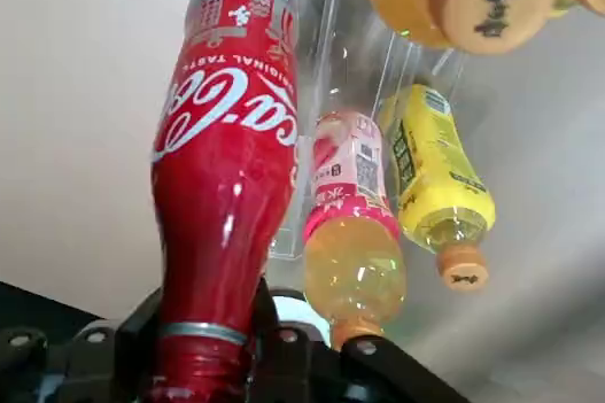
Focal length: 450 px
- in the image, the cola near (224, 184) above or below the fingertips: above
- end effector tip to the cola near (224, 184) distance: 1.9 in
